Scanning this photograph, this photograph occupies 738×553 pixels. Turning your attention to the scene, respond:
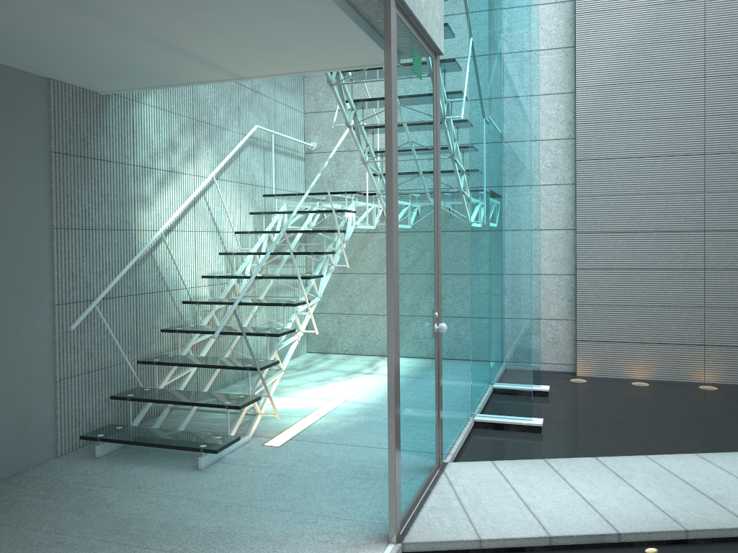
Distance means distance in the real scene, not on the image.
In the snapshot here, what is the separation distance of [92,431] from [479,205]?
2605mm

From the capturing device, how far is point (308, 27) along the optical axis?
8.51 feet

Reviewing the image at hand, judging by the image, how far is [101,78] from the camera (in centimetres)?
336

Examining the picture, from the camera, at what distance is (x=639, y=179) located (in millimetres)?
5332

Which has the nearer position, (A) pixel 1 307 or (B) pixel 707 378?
(A) pixel 1 307

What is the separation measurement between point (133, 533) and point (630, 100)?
4837 millimetres

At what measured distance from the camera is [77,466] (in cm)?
325

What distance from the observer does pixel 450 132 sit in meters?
3.44

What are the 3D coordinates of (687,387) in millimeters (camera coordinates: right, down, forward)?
(2520, 1057, 5059)

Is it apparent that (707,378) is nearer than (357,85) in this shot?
Yes

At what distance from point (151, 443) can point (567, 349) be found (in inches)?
149

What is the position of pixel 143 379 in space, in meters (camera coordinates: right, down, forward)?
(-1.43, 0.80, 4.05)

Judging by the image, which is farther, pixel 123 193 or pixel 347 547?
pixel 123 193

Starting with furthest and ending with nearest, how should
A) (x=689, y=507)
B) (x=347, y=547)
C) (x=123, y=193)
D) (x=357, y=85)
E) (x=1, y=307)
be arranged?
(x=357, y=85)
(x=123, y=193)
(x=1, y=307)
(x=689, y=507)
(x=347, y=547)

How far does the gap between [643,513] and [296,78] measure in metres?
4.95

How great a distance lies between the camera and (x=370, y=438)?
366 cm

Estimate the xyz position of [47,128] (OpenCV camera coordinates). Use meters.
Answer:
(-1.68, -0.66, 3.34)

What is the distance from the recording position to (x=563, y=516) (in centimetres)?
259

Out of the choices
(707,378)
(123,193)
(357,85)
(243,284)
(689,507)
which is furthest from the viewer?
(357,85)

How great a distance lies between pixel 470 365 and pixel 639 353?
2.07 m

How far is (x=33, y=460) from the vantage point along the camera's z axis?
325 centimetres

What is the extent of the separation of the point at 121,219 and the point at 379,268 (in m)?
2.88

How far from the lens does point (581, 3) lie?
17.8 feet
